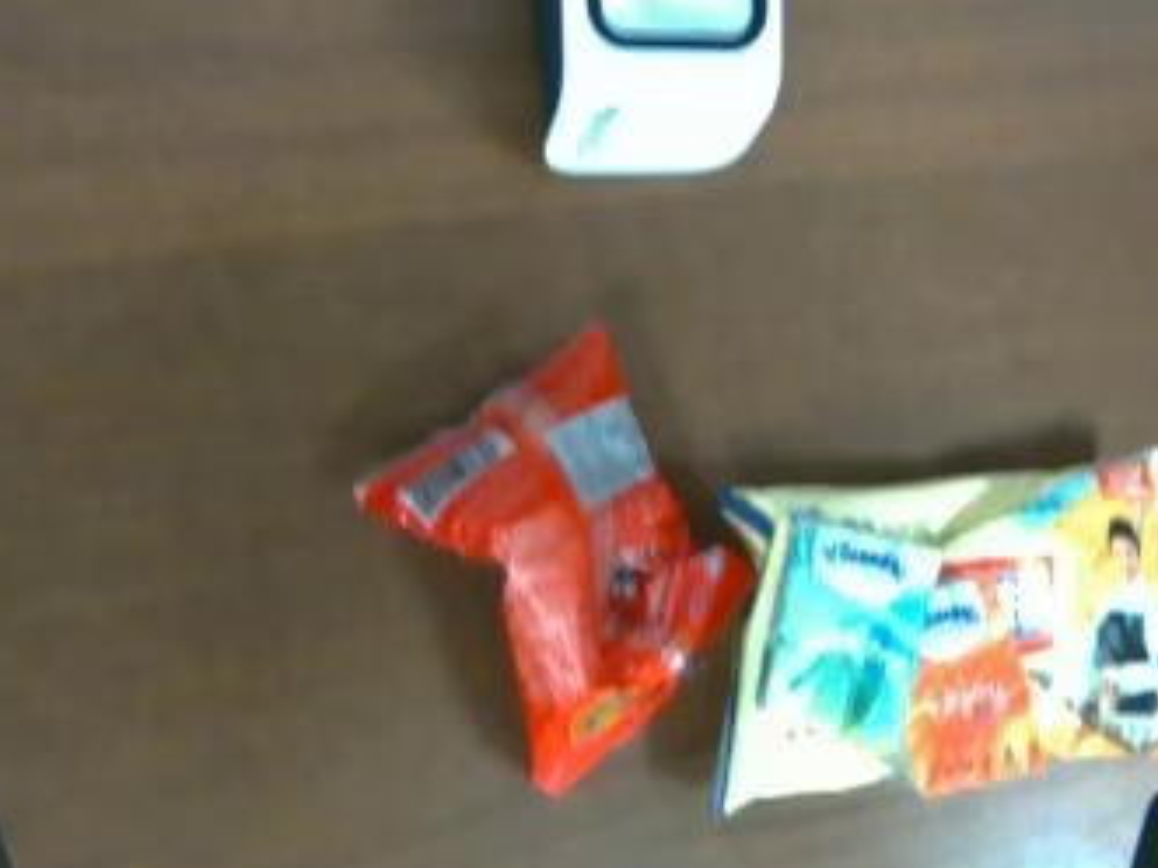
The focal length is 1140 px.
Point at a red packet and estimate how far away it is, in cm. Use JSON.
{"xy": [526, 491], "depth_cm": 40.2}
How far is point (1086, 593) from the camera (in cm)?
47.6
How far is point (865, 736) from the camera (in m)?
0.439
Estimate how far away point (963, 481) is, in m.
0.496
